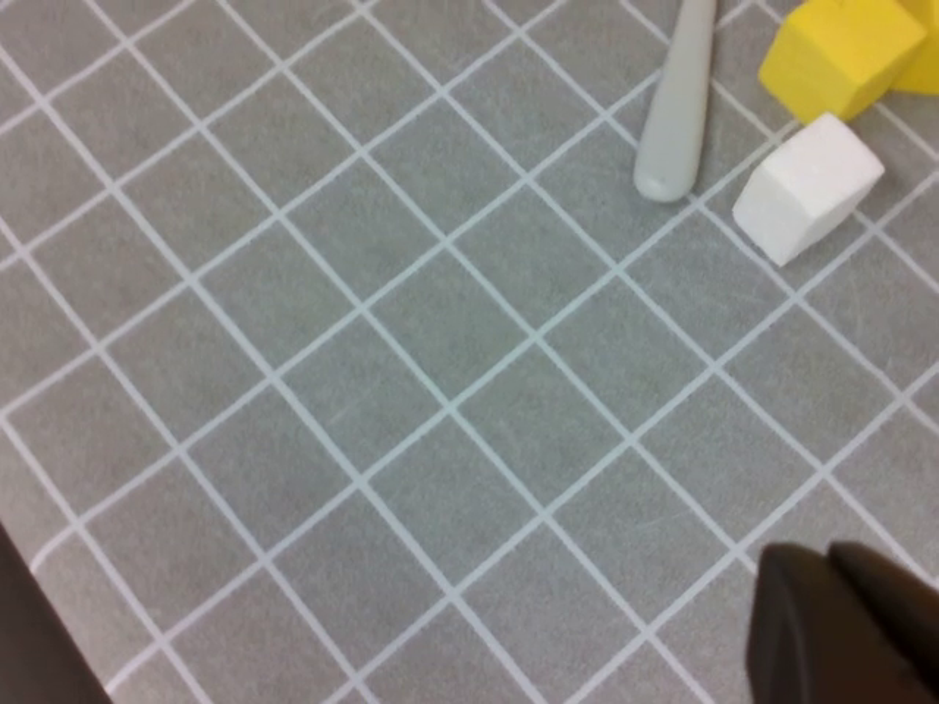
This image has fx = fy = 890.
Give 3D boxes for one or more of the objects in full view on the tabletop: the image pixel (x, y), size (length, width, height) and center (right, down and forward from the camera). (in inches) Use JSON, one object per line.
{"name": "white cube", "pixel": [810, 184], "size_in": [1.4, 1.2, 1.4], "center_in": [4.4, -2.0, 11.9]}

